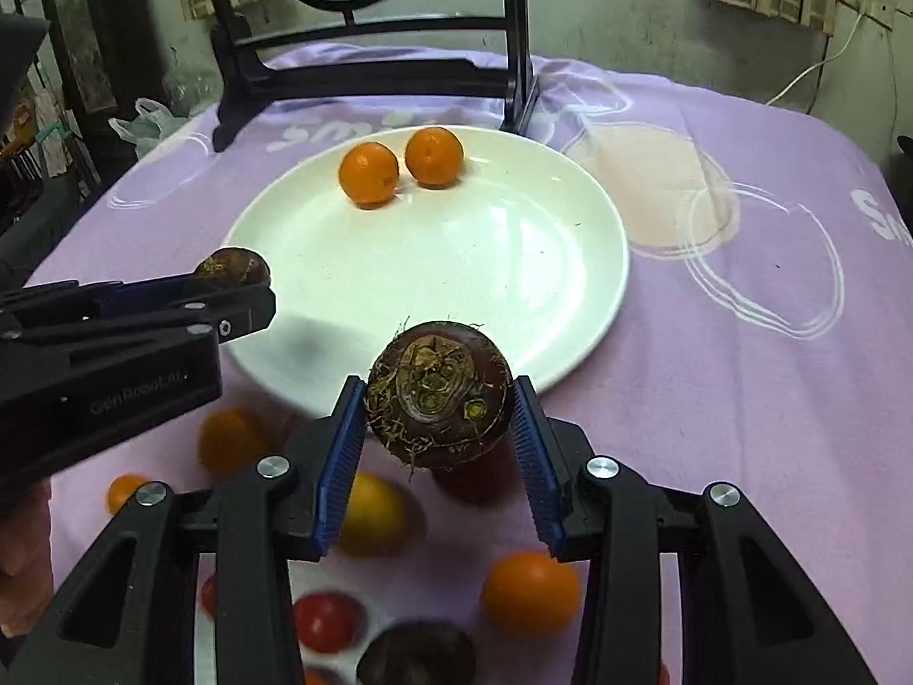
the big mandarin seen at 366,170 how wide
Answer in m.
0.044 m.
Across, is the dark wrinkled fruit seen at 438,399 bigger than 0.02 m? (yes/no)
Yes.
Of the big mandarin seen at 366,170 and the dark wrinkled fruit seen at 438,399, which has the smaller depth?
The dark wrinkled fruit.
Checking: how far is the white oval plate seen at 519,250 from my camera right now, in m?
0.267 m.
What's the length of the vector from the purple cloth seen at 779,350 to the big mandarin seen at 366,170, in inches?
11.7 in.
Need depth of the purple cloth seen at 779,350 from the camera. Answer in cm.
18.9 cm.
